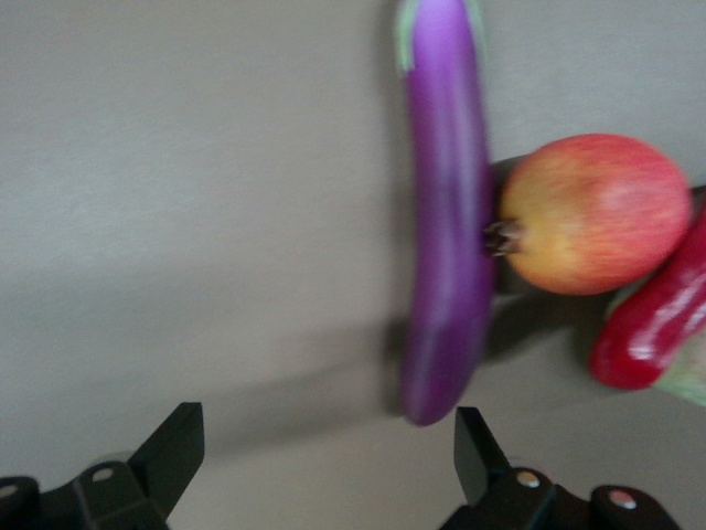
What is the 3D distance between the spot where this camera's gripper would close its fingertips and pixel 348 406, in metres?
0.09

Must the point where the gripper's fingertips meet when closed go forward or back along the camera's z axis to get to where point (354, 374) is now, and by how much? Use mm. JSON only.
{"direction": "forward", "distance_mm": 82}

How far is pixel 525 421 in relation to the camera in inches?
10.13

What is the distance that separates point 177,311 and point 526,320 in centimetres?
19.8

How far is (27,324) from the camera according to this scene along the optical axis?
231 mm

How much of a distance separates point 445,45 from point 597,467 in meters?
0.26

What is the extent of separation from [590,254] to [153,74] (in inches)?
8.71

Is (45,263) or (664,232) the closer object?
(664,232)

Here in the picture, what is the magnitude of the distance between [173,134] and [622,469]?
0.33m

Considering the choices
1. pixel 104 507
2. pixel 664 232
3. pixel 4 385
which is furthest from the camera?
pixel 4 385

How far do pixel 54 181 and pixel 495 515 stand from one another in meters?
0.25

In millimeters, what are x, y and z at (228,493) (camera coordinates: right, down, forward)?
(-77, 134, 255)

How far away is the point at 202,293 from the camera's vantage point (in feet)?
0.76

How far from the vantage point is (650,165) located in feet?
0.57

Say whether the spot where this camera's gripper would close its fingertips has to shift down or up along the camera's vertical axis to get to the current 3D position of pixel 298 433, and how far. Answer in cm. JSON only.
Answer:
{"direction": "down", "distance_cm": 3.4}

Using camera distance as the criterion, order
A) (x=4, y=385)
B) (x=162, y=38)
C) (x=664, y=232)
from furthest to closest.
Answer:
(x=4, y=385) > (x=162, y=38) > (x=664, y=232)

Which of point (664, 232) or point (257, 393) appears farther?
point (257, 393)

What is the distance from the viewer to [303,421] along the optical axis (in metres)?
0.25

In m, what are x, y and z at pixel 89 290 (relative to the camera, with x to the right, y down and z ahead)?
(-0.144, 0.011, 0.229)

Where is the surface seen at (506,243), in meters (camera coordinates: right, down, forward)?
(0.068, -0.012, 0.192)

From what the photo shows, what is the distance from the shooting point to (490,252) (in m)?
0.20

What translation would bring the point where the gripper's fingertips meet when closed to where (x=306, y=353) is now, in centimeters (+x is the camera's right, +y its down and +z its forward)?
(-1.8, -1.5, 7.8)

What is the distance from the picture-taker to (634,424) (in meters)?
0.26

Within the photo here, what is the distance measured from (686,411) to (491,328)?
0.14 meters

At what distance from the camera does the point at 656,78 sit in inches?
8.89

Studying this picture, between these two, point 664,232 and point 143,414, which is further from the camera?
point 143,414

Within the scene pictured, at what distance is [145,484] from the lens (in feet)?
0.37
